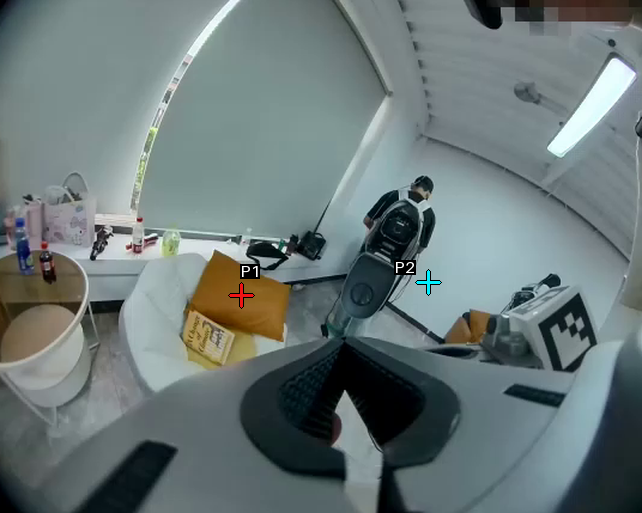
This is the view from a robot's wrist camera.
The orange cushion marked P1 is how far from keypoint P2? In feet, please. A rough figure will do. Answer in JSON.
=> {"value_ft": 8}
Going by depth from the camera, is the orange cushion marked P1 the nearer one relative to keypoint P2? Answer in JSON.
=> {"value": true}
